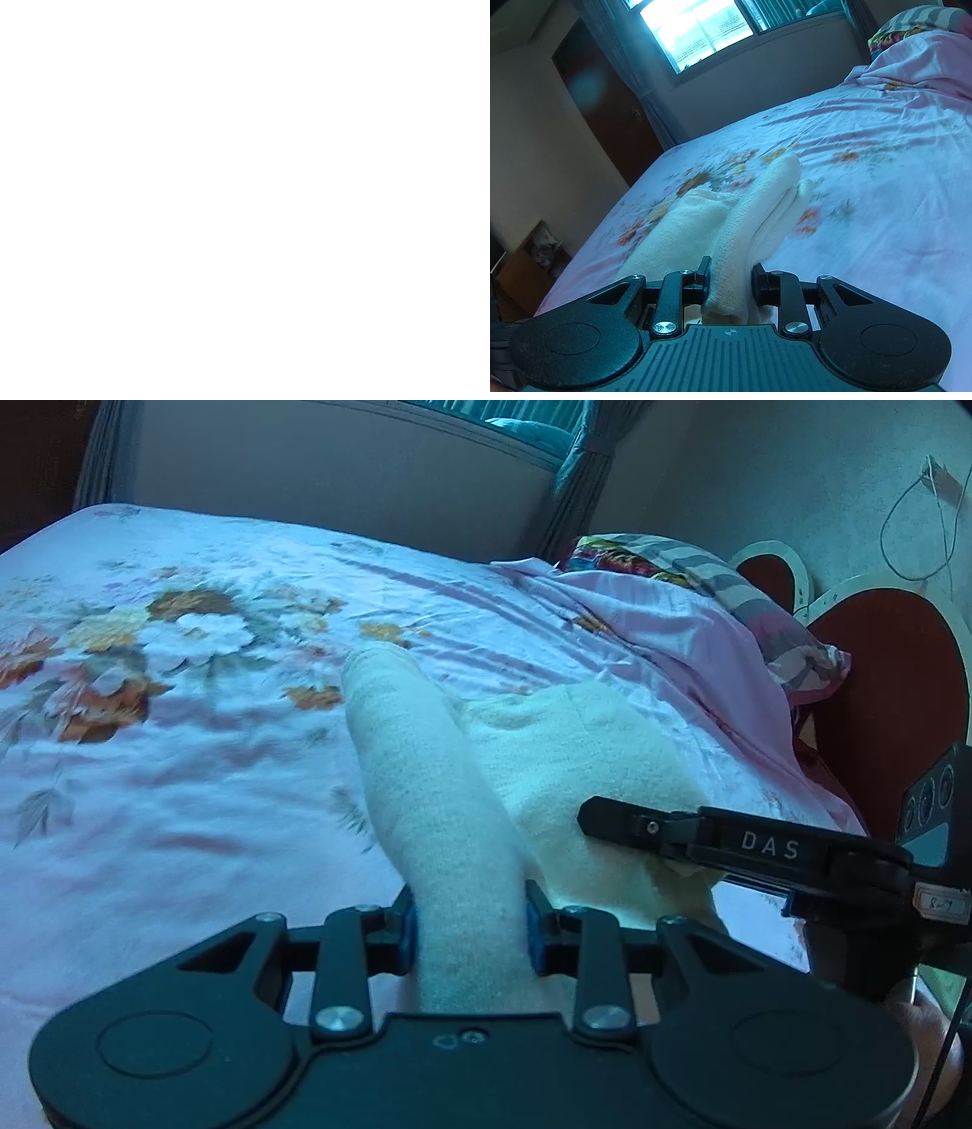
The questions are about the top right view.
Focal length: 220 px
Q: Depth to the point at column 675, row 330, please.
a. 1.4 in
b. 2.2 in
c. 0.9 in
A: b
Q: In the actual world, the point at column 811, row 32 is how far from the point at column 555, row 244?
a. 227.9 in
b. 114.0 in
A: b
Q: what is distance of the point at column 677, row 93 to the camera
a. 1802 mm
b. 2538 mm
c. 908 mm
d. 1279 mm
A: a
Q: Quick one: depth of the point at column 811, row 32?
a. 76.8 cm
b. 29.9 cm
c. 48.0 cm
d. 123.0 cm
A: d
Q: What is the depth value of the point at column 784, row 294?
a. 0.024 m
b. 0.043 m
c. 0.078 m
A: c
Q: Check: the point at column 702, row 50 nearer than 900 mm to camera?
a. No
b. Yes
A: a
